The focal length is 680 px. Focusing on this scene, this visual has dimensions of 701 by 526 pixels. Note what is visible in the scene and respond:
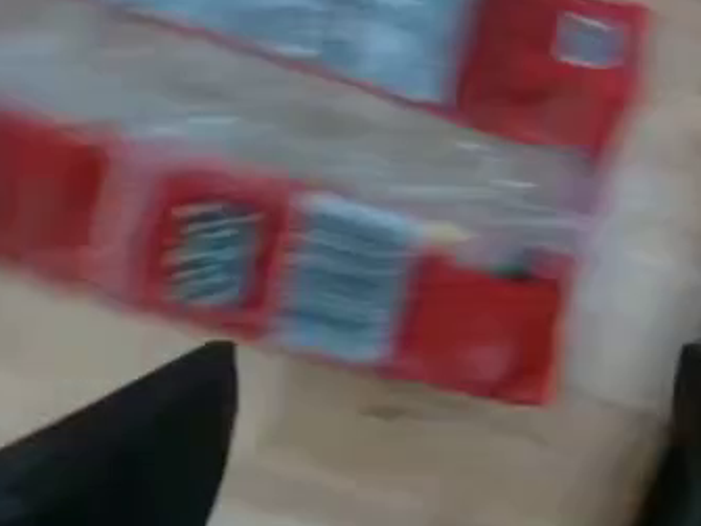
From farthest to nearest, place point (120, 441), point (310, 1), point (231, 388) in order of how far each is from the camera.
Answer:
point (310, 1), point (231, 388), point (120, 441)

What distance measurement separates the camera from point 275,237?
17.8cm

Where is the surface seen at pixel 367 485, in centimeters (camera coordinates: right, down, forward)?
(0.5, 6.2, 18.8)

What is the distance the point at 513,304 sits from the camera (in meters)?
0.184

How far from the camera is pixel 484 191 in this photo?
0.597ft

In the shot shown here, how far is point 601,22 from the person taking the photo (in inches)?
7.05

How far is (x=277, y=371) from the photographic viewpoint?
0.183 meters

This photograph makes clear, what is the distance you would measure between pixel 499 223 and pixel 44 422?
13.1 cm

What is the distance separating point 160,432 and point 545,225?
0.133m

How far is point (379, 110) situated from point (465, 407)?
0.085 metres

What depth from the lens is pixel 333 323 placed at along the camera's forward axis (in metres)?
0.181

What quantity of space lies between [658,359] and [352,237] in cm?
9.4

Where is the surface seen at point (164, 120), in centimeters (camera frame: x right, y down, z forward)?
(-4.7, -3.6, 17.5)

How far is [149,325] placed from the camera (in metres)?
0.180

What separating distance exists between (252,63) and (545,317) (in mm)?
104

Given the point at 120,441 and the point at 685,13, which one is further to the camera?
the point at 685,13

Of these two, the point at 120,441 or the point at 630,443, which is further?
the point at 630,443

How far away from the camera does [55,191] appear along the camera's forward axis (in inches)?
6.84

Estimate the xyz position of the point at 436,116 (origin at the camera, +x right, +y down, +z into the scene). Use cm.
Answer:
(2.3, -3.9, 17.8)

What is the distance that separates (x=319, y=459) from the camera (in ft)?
0.613

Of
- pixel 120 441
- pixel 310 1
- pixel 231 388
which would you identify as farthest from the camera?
pixel 310 1

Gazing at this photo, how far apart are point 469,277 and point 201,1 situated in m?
0.099

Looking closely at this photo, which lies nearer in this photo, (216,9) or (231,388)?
(231,388)
